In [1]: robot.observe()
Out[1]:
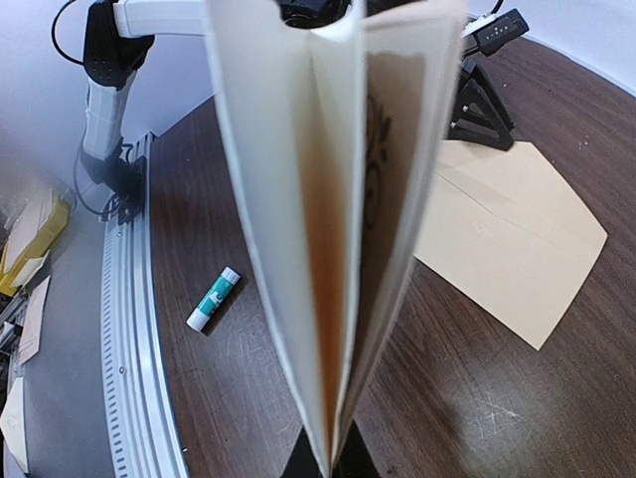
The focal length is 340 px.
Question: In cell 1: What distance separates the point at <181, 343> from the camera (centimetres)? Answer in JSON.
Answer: {"value_cm": 36.7}

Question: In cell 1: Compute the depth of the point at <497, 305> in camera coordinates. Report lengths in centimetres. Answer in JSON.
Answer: {"value_cm": 25.6}

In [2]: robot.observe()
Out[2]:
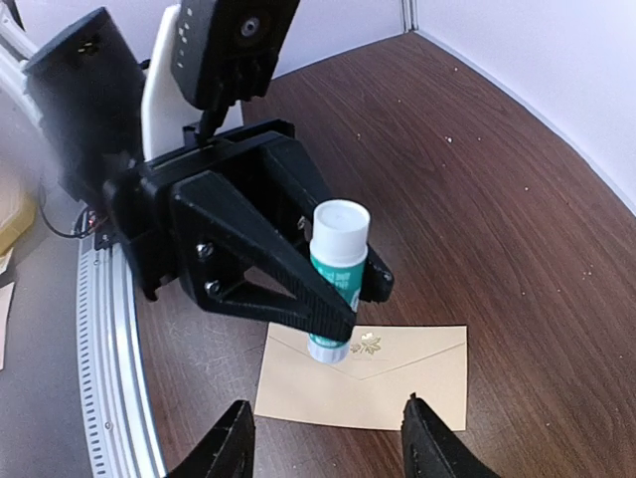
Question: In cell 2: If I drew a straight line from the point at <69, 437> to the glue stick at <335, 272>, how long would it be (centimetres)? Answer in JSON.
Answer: {"value_cm": 51.2}

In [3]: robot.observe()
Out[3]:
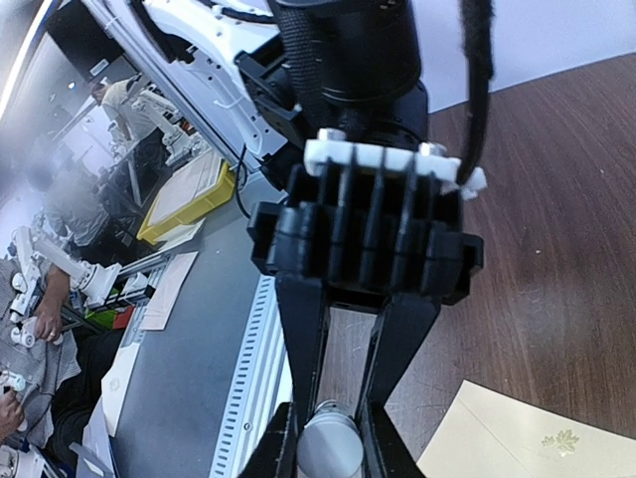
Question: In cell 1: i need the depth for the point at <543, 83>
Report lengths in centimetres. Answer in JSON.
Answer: {"value_cm": 35.8}

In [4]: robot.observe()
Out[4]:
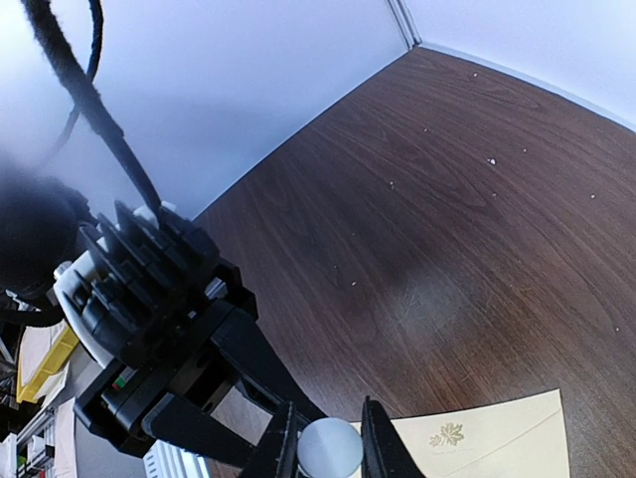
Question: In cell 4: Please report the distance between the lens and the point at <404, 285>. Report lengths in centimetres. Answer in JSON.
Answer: {"value_cm": 36.3}

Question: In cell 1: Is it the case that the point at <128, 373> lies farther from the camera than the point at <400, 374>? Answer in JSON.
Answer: {"value": true}

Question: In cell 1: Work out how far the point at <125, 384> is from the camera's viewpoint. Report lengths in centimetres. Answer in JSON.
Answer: {"value_cm": 36.5}

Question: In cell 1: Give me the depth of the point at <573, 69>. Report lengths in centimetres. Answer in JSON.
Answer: {"value_cm": 35.0}

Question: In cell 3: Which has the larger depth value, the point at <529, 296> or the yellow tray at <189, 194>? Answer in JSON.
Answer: {"value": "yellow tray at <189, 194>"}

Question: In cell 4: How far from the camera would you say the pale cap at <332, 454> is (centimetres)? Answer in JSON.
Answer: {"value_cm": 8.3}

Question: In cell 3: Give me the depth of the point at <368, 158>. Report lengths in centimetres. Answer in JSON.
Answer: {"value_cm": 7.3}

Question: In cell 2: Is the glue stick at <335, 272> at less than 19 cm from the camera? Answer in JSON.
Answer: {"value": true}

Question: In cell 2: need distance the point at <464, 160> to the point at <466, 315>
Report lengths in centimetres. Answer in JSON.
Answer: {"value_cm": 22.7}

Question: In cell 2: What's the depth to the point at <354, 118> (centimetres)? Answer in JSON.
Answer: {"value_cm": 53.7}

